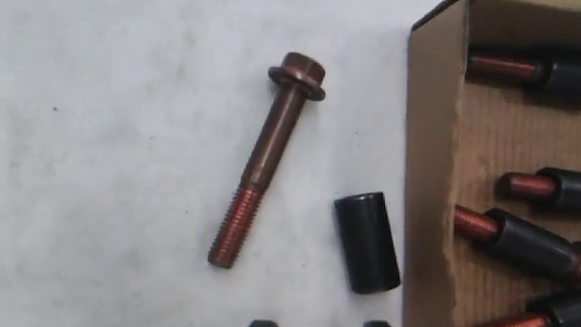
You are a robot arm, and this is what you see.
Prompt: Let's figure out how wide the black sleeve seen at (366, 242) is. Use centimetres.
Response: 1.7 cm.

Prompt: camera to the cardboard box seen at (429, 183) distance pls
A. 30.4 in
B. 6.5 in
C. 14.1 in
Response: B.

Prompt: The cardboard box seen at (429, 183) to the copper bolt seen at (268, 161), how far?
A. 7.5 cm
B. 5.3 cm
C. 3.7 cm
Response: B.

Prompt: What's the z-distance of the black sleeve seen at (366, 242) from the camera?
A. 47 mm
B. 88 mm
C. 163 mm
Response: C.

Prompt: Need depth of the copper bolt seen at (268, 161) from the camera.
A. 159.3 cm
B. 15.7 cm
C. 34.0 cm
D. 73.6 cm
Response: B.

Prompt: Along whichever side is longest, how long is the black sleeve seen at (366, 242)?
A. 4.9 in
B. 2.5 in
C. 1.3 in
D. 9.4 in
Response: C.

